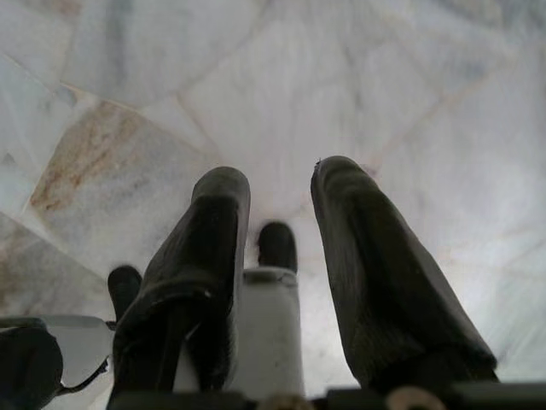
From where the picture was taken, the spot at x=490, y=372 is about 8.2cm away.
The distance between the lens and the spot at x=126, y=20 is 64.9cm.
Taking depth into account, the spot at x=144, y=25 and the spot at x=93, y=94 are 16.3cm apart.
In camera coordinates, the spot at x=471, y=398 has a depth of 6.5cm.
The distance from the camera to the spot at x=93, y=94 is 65.7cm.
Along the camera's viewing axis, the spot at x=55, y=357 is 34.2cm out.
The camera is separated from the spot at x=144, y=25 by 64.7cm.
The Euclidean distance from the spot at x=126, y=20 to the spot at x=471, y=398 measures 76.2cm.
